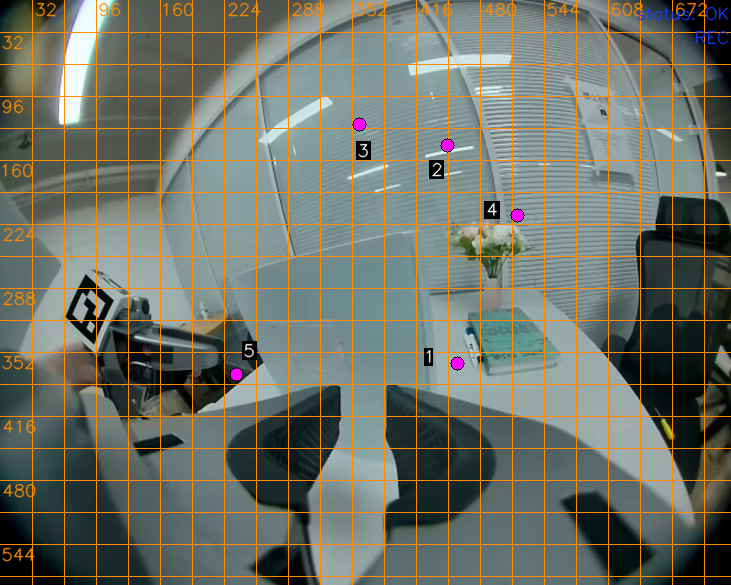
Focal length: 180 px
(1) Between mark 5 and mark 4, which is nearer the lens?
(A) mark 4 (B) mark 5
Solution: (A) mark 4
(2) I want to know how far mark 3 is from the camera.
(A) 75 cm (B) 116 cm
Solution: (A) 75 cm
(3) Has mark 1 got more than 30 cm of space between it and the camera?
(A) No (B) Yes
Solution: (B) Yes
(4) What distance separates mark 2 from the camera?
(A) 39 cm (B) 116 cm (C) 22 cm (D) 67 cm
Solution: (D) 67 cm
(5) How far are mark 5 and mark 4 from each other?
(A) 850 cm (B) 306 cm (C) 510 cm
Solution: (B) 306 cm
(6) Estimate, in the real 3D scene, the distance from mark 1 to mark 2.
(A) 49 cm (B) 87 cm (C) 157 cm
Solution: (B) 87 cm
